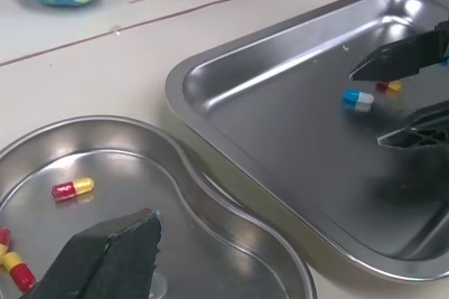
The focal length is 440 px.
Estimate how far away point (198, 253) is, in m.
0.217
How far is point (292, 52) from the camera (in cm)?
35.0
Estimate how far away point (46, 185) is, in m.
0.227
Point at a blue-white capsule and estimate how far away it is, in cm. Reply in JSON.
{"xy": [357, 101], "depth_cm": 32.1}
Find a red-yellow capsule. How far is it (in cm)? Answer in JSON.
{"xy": [391, 87], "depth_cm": 34.4}
